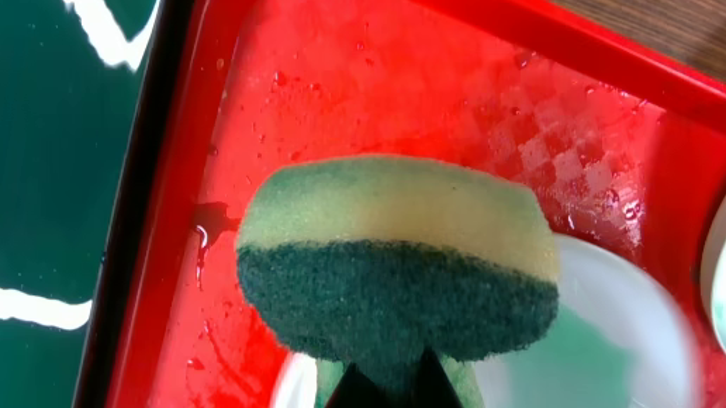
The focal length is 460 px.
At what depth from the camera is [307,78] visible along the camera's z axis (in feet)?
0.576

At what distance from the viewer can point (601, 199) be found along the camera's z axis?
20.5 centimetres

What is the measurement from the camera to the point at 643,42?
19.0 cm

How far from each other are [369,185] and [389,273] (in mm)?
16

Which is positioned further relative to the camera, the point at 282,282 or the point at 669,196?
the point at 669,196

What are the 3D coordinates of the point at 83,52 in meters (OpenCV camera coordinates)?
(-0.095, -0.052, 0.164)

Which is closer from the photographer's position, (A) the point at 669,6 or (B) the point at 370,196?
(B) the point at 370,196

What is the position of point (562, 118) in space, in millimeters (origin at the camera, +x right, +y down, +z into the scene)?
(86, -37, 192)

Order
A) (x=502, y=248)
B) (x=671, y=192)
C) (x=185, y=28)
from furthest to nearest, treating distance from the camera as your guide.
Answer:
(x=671, y=192), (x=185, y=28), (x=502, y=248)

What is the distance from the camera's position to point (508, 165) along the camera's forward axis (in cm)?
19.5

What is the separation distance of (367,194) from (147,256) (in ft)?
0.414

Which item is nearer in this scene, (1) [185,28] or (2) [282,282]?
(2) [282,282]

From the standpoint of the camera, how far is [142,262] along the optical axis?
0.573 feet

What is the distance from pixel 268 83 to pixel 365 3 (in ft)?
0.153

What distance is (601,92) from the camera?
0.190 metres

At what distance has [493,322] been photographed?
0.079m

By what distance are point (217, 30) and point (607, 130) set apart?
16.4cm

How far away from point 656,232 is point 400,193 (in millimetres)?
193

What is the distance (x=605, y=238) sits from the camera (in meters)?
0.211

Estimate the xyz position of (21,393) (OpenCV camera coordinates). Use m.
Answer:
(-0.139, 0.078, 0.195)

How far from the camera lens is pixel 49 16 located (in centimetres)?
16.0

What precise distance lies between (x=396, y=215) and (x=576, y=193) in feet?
0.510

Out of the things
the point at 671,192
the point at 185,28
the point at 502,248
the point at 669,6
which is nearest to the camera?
the point at 502,248
